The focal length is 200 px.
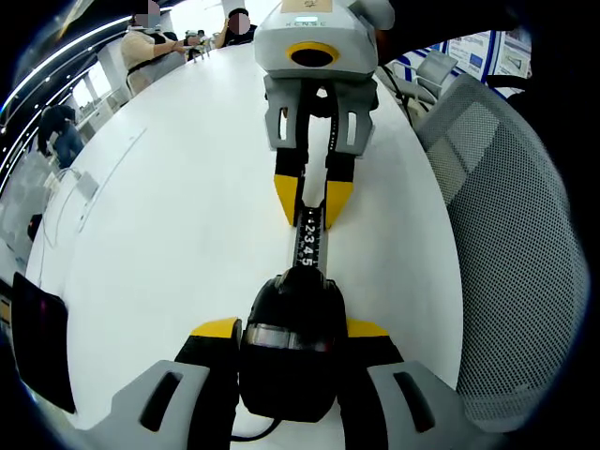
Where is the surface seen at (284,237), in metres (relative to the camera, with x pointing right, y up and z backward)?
(-0.011, -0.009, -0.188)

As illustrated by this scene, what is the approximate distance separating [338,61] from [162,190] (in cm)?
26.4

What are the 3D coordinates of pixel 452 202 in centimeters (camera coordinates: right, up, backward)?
(21.5, 3.5, -21.0)

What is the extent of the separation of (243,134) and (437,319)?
1.131 feet

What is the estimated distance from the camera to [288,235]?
0.189 m

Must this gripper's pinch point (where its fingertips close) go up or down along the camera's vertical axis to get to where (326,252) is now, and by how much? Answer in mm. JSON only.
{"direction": "up", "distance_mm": 37}

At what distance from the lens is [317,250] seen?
0.175m

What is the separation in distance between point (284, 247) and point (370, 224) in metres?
0.089

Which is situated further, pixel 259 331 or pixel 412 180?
pixel 412 180

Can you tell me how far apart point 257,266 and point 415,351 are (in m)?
0.167

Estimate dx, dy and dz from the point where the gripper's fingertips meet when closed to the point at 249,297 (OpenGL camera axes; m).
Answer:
(-0.044, -0.002, -0.047)

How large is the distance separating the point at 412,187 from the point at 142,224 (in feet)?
1.149

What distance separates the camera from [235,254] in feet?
0.598

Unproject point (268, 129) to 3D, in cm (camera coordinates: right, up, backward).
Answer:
(-2.3, 8.1, -14.8)

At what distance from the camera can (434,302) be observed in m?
0.147

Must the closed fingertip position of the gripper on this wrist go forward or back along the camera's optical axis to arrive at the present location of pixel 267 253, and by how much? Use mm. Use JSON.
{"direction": "forward", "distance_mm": 66}

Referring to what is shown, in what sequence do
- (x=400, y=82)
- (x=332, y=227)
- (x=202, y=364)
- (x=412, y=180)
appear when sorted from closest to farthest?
(x=202, y=364) → (x=332, y=227) → (x=412, y=180) → (x=400, y=82)

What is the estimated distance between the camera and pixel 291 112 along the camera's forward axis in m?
0.138

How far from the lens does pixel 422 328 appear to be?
13.8cm

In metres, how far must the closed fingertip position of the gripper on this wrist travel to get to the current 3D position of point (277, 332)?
0.046

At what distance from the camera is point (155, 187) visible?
237 millimetres

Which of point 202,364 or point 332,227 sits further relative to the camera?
point 332,227

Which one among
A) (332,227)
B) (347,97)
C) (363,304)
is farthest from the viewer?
(332,227)

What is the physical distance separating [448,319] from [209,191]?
300mm

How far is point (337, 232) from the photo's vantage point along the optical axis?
18.8 centimetres

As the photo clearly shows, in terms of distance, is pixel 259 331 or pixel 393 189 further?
pixel 393 189

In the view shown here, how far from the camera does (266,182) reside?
8.75 inches
